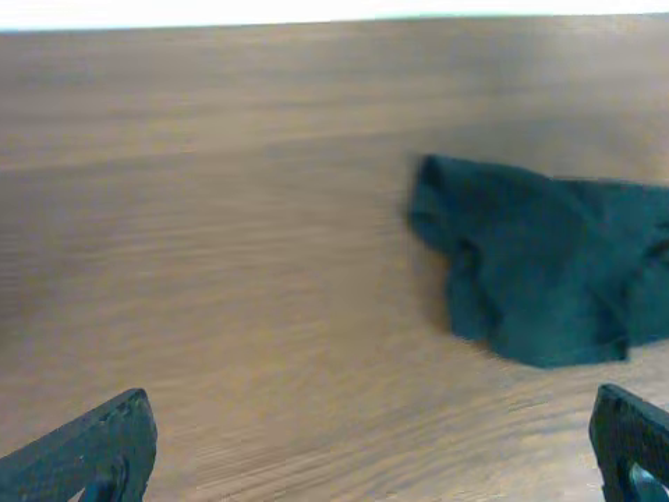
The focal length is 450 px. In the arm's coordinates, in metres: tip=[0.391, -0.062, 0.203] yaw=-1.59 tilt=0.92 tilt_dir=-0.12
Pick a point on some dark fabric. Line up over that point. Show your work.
Dark fabric: pixel (605, 265)
Going straight down, the gripper lands at: (326, 453)
Error right in the picture ~ 0.220 m
Error up in the picture ~ 0.145 m
Picture right, in the arm's axes = (cos(yaw), sin(yaw)) = (cos(-1.59), sin(-1.59)) = (-0.019, -1.000)
Picture up, in the arm's axes = (-sin(yaw), cos(yaw)) = (1.000, -0.019)
Move = error right * picture right + error up * picture up = 0.220 * (-0.019, -1.000) + 0.145 * (1.000, -0.019) = (0.141, -0.223) m
Goal = tip + move = (0.391, -0.062) + (0.141, -0.223) = (0.532, -0.285) m
Distance to move = sqrt(0.141**2 + (-0.223)**2) = 0.264 m
Lined up before the move (within 0.02 m)? 0.264 >= 0.02, so no
